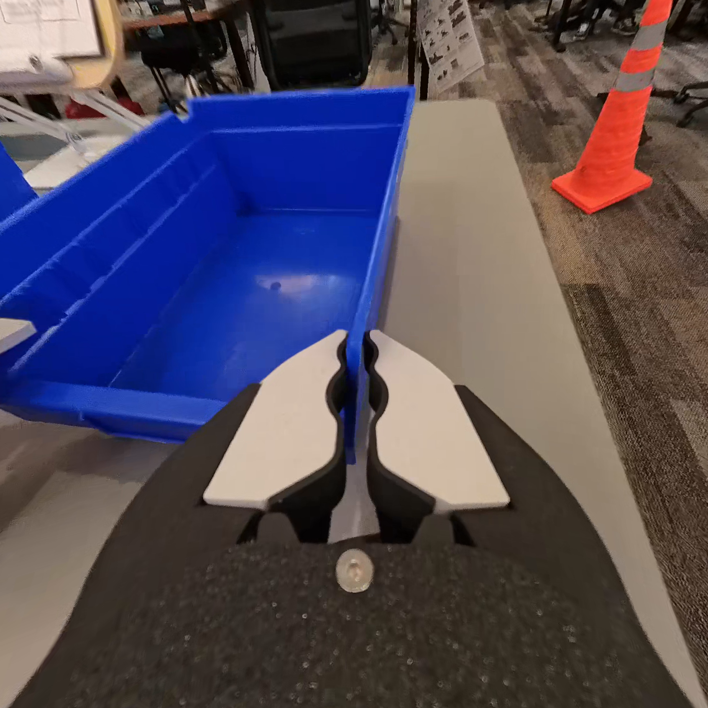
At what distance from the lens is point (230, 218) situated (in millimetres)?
342

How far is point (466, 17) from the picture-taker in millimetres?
1595

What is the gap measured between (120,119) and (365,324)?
0.531 metres

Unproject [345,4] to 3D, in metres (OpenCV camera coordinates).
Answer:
(-0.036, -1.531, 1.366)

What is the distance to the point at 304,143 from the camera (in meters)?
0.296

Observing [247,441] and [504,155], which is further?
[504,155]

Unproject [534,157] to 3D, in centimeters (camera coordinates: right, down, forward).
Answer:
(104.7, -114.3, 179.2)

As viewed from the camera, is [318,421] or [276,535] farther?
[318,421]

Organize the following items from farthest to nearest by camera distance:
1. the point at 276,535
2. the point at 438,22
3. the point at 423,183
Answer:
the point at 438,22 → the point at 423,183 → the point at 276,535

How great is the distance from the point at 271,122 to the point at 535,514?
35.7 cm

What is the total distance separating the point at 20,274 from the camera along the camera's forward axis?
179mm

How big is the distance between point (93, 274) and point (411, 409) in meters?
0.243

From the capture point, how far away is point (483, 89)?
2.505 m

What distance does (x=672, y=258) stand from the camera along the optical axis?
1231mm

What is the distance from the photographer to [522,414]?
19.1cm

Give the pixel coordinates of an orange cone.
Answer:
(616, 120)

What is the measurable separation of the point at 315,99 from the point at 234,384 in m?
0.255

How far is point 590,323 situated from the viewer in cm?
108.3
